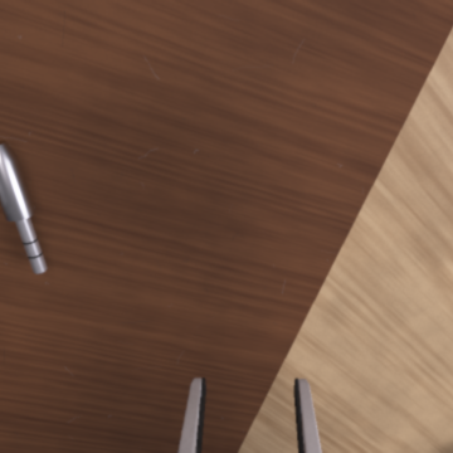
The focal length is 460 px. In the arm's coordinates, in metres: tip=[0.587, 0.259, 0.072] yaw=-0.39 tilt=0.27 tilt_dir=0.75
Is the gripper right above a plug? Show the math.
Plug: at (14, 196)
Where the gripper would land: (220, 184)
Error right in the picture: about -0.088 m
Error up in the picture: about 0.004 m
Picture right, in the arm's axes = (cos(yaw), sin(yaw)) = (cos(-0.39), sin(-0.39)) = (0.925, -0.380)
Picture up, in the arm's axes = (-sin(yaw), cos(yaw)) = (0.380, 0.925)
Move = error right * picture right + error up * picture up = -0.088 * (0.925, -0.380) + 0.004 * (0.380, 0.925) = (-0.080, 0.037) m
New position = tip + move = (0.587, 0.259) + (-0.080, 0.037) = (0.507, 0.296) m
Distance to move = sqrt((-0.080)^2 + 0.037^2) = 0.088 m
Lined up (within 0.02 m)? 0.088 >= 0.02, so no
